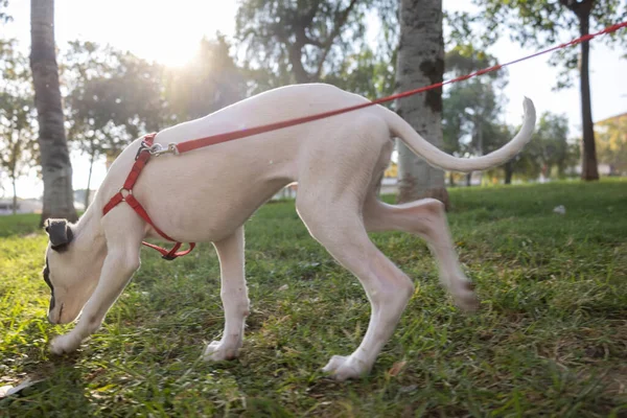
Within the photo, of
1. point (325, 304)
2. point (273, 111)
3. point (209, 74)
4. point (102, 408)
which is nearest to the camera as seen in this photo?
point (102, 408)

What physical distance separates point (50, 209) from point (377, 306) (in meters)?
8.97

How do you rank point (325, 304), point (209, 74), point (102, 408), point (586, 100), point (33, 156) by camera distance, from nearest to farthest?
point (102, 408) → point (325, 304) → point (586, 100) → point (209, 74) → point (33, 156)

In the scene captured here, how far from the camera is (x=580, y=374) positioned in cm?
195

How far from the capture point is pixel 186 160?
94.9 inches

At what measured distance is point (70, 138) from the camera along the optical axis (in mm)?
26688

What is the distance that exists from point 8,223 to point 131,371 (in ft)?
52.3

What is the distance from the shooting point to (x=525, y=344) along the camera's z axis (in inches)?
92.2

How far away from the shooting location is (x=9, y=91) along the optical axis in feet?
78.4

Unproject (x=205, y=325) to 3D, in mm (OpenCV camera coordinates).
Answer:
(-746, 804, 3146)

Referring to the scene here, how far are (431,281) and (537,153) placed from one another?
5620 centimetres

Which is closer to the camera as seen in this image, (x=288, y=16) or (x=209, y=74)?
(x=288, y=16)

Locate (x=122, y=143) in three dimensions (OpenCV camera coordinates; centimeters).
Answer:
(-1114, -382, 2664)

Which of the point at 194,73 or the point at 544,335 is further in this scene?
the point at 194,73

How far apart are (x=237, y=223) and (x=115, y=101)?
2475cm

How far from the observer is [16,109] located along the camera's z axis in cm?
2408

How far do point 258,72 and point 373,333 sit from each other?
59.4 feet

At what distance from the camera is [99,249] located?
268 centimetres

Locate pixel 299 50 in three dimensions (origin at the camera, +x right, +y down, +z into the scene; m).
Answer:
(-0.56, -6.33, 18.23)

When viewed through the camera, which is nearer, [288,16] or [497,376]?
[497,376]

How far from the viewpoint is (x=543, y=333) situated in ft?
7.89

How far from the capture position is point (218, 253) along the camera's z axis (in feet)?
9.24

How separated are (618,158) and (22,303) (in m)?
74.1
